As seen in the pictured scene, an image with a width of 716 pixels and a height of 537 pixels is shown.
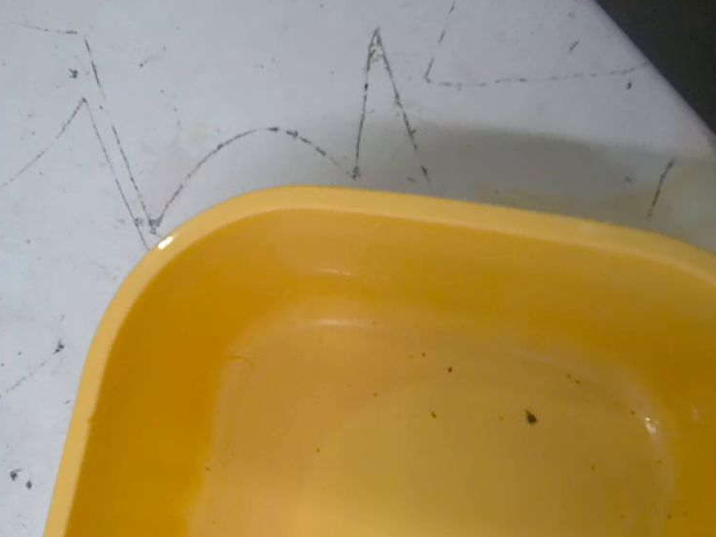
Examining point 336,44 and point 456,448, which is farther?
point 336,44

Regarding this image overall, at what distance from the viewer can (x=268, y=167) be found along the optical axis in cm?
22.6

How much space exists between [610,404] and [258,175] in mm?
131

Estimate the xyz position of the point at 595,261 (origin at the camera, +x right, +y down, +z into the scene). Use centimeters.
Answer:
(5.1, -0.1, 14.7)

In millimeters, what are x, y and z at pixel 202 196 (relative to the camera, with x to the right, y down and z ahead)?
(-55, -22, 226)

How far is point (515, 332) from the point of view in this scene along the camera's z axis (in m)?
0.20

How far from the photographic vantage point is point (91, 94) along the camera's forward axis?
240mm

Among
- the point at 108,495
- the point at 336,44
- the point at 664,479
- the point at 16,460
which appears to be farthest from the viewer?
the point at 336,44

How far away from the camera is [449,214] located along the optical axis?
0.15 m

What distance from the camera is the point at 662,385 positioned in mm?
185

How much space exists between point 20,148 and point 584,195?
0.650 feet

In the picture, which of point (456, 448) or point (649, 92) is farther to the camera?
point (649, 92)

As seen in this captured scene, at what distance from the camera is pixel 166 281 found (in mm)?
151

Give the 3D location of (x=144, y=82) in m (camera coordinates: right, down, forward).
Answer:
(-0.078, -0.062, 0.239)

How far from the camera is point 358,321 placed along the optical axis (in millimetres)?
204

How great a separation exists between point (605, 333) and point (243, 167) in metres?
0.13

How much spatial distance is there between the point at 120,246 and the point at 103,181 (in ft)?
0.08

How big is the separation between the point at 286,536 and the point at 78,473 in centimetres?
7.5

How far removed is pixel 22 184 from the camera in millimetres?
233

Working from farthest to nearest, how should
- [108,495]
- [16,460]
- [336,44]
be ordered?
[336,44] > [16,460] > [108,495]

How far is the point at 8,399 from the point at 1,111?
0.10m

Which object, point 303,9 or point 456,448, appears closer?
point 456,448

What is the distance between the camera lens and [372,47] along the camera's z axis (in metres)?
0.23
